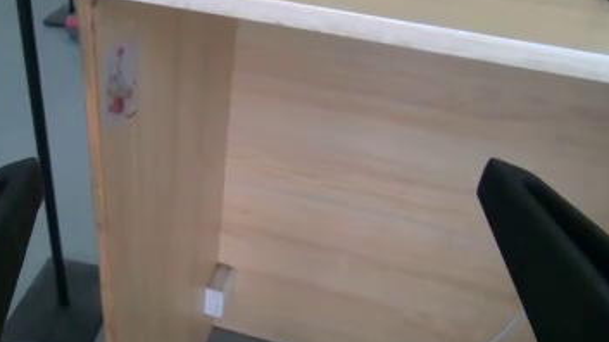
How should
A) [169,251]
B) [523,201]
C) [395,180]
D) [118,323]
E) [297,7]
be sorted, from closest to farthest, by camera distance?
[523,201] < [297,7] < [118,323] < [169,251] < [395,180]

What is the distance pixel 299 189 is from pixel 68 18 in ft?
6.273

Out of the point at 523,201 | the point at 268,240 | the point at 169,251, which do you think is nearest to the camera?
the point at 523,201

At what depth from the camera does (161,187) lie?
73.6 cm

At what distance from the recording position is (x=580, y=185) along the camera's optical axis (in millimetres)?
946

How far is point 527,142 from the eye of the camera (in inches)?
36.34

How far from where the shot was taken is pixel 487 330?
1141 millimetres

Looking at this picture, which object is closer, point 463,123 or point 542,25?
point 542,25

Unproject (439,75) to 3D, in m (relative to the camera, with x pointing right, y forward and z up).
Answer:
(0.197, 0.887, 0.142)

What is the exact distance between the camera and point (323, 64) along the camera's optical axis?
2.959ft

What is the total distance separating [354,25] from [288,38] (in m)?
0.503

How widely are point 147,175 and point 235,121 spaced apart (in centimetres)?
32.2

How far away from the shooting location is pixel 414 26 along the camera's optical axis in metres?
0.396

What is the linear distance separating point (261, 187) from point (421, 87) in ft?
1.110

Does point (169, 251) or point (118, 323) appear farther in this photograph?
point (169, 251)

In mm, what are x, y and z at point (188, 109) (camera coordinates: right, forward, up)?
(-162, 764, 83)

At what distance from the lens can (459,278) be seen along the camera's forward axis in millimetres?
1085

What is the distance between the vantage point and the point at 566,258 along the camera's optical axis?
106 mm

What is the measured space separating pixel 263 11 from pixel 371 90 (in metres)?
0.525

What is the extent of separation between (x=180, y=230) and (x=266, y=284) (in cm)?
36.8

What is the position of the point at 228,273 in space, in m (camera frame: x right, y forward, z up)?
(-0.162, 1.157, -0.218)

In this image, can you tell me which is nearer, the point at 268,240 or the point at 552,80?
the point at 552,80

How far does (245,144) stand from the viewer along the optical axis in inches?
39.48
